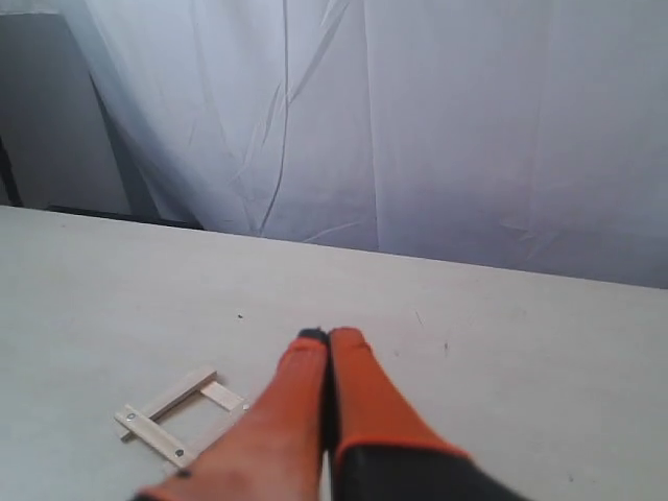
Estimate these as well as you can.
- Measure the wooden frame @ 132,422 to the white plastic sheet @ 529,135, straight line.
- 61.1 cm.
